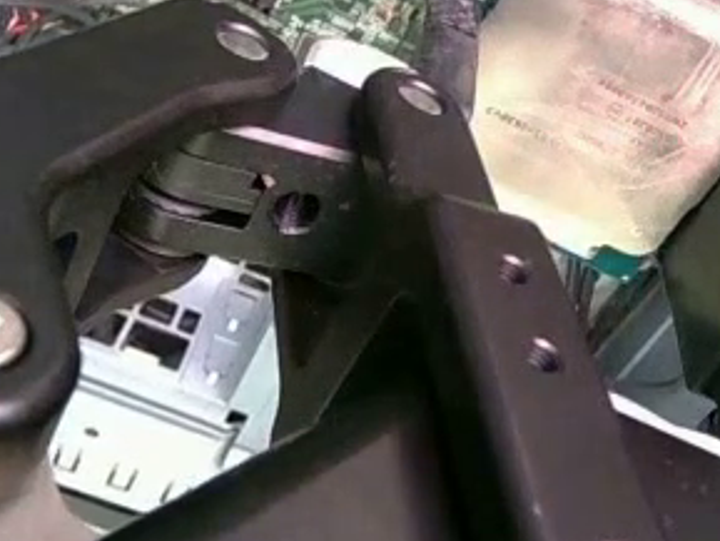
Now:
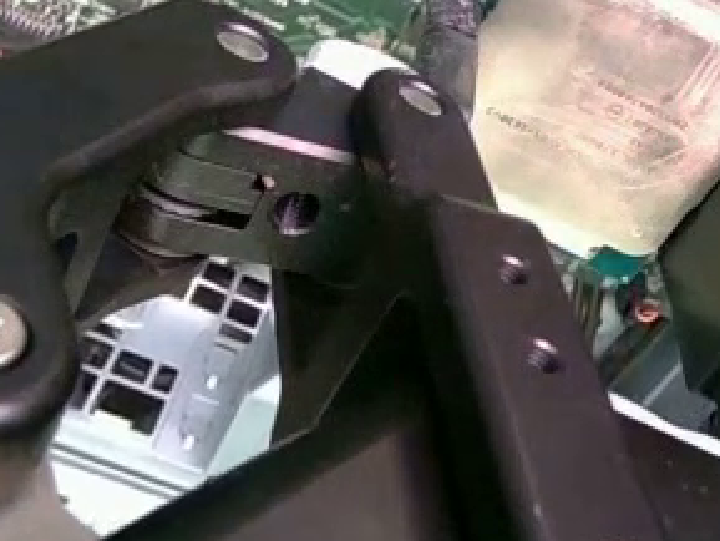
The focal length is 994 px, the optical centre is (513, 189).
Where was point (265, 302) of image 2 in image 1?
hidden
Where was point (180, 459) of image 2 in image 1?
[205, 392]
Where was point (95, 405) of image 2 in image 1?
[125, 342]
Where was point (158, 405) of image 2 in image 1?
[183, 344]
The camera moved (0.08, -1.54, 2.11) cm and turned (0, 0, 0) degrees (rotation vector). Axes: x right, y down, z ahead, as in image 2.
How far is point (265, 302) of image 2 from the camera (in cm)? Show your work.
In image 1: hidden, so can't triangulate
Depth by eye ~ 35.6 cm
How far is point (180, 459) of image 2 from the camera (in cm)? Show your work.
In image 1: (205, 392)
Lens distortion: small
With the camera's turn undone = (205, 392) rotated by (0, 0, 0) degrees = (205, 392)
Parallax in y = 392 - 459 = -67 px
Pixels from centre = 392 - 189 = 203 px
Depth = (focal length * move down - pixels from centre * move ahead) / parallax = (994 * (-1.54) - 203 * 2.11) / (-67) = (-1530.76 - 428.33) / (-67) = -1959.09 / (-67) = 29.2 cm
